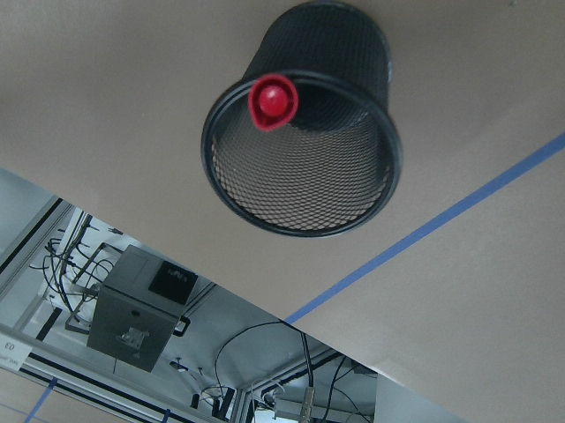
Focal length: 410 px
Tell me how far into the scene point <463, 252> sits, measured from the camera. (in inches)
13.3in.
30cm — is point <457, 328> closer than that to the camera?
No.
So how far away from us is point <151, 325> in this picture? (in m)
1.516m.
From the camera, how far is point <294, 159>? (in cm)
25.7cm.
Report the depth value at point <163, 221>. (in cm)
37.7cm.
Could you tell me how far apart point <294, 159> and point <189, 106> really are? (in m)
0.090m.
